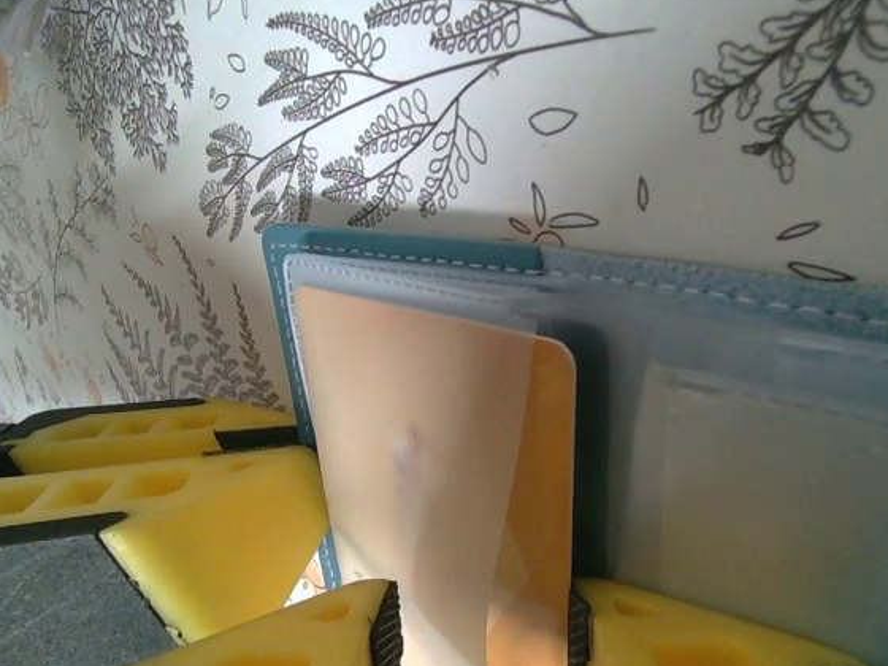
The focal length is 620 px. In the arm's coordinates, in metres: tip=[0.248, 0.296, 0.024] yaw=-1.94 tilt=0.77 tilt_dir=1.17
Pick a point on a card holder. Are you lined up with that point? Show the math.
Card holder: pixel (777, 425)
Spot straight below the gripper: (489, 598)
Error right in the picture ≈ 0.032 m
Error up in the picture ≈ 0.038 m
Picture right, in the arm's axes = (cos(yaw), sin(yaw)) = (cos(-1.94), sin(-1.94)) = (-0.361, -0.933)
Picture up, in the arm's axes = (-sin(yaw), cos(yaw)) = (0.933, -0.361)
Move = error right · picture right + error up · picture up = 0.032 · (-0.361, -0.933) + 0.038 · (0.933, -0.361) = (0.024, -0.044) m
New position = tip + move = (0.248, 0.296) + (0.024, -0.044) = (0.272, 0.252) m
Distance to move = √(0.024² + (-0.044)²) = 0.050 m
Lined up (within 0.02 m)? 0.050 ≥ 0.02, so no
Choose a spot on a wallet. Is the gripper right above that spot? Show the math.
Wallet: pixel (746, 444)
Spot straight below the gripper: (489, 598)
Error right in the picture ≈ 0.029 m
Error up in the picture ≈ 0.035 m
Picture right, in the arm's axes = (cos(yaw), sin(yaw)) = (cos(-1.94), sin(-1.94)) = (-0.361, -0.933)
Picture up, in the arm's axes = (-sin(yaw), cos(yaw)) = (0.933, -0.361)
Move = error right · picture right + error up · picture up = 0.029 · (-0.361, -0.933) + 0.035 · (0.933, -0.361) = (0.022, -0.040) m
New position = tip + move = (0.248, 0.296) + (0.022, -0.040) = (0.270, 0.256) m
Distance to move = √(0.022² + (-0.040)²) = 0.046 m
Lined up (within 0.02 m)? 0.046 ≥ 0.02, so no
